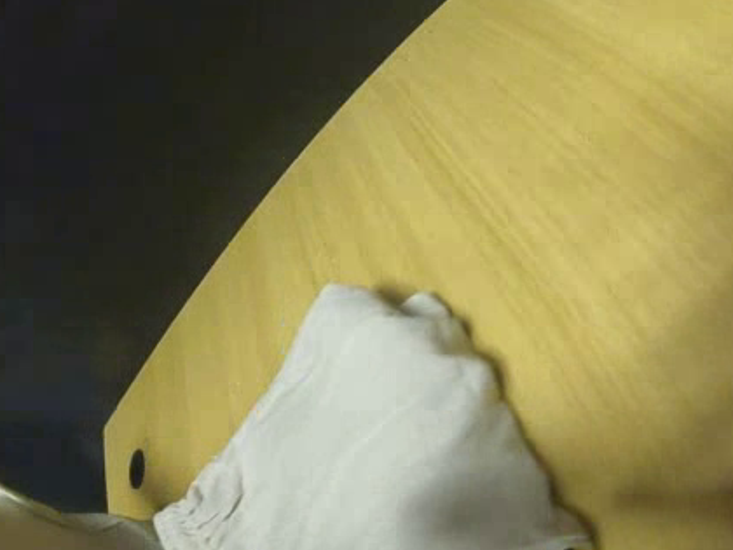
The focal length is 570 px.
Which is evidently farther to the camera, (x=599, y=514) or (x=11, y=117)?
(x=11, y=117)

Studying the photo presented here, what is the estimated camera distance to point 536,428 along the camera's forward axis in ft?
0.800

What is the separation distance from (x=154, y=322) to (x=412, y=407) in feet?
1.561

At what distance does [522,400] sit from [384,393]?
0.221 feet

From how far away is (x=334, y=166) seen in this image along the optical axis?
0.478m

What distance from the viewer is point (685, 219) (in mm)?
225

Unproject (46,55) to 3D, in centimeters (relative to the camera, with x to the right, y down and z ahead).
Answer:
(-23.5, -18.8, 33.1)

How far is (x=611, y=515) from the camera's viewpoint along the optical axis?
0.199m

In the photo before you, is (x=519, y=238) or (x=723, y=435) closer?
(x=723, y=435)

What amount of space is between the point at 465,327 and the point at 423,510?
120 millimetres

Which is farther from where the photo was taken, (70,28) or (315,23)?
(315,23)

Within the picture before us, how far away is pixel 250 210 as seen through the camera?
572 millimetres

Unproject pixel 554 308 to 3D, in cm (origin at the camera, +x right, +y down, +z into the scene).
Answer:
(9.2, 1.8, 26.4)

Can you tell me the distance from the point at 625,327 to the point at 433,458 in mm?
109

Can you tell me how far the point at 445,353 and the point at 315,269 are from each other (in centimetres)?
20.6

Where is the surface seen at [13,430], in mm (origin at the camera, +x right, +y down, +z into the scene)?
(-499, 229, 637)

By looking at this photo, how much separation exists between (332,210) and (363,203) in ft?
0.133

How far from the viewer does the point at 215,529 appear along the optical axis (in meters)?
0.355

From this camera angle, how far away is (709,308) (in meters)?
0.202

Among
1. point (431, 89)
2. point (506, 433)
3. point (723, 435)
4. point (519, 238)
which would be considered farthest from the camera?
point (431, 89)

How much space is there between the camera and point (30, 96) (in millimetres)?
351

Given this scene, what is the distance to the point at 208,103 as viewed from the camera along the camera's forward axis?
1.453 feet

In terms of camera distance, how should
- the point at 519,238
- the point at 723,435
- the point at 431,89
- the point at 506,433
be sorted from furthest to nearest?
the point at 431,89, the point at 519,238, the point at 506,433, the point at 723,435
